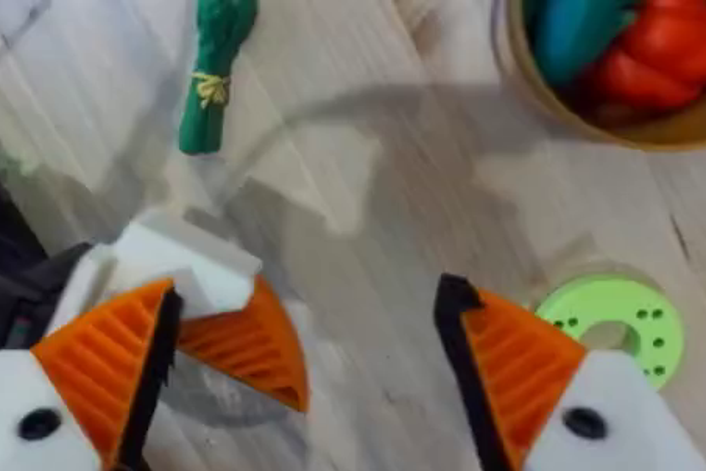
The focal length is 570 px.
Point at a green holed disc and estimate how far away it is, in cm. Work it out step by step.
Location: (605, 298)
Opposite edges: (566, 284), (681, 354)
Apparent span = sqrt((681 - 566)^2 + (354 - 284)^2) = 135 px
True span: about 8.1 cm
Distance from the camera = focal length * true span / apparent span = 570 * 8.1 / 135 = 34.2 cm
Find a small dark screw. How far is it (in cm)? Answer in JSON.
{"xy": [583, 420], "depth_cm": 12.0}
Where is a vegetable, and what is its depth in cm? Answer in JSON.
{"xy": [670, 53], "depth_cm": 26.9}
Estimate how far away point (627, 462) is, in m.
0.11
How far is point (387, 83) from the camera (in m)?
0.35
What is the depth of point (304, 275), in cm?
38.9
